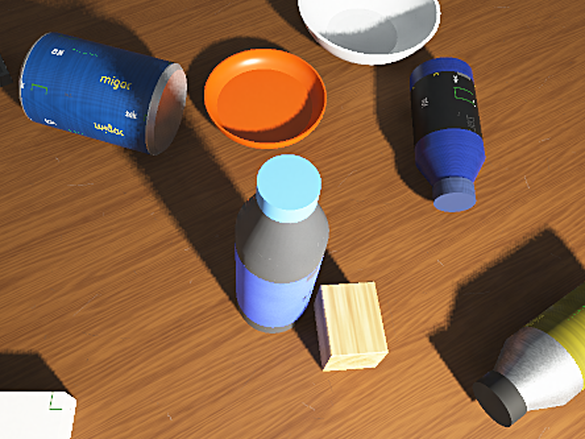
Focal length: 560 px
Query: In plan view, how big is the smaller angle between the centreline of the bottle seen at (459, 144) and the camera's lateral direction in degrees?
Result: 87°.
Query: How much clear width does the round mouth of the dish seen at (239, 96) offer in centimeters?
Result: 10 cm.
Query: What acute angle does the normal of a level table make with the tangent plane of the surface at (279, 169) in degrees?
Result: 90°.
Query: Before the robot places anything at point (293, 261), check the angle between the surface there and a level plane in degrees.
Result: 69°.
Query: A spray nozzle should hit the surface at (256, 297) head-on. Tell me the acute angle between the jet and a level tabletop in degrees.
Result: 0°.
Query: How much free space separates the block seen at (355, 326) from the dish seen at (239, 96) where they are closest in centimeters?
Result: 13 cm.
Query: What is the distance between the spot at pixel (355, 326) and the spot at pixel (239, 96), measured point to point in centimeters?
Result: 23 cm.
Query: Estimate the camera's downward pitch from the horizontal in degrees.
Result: 63°.
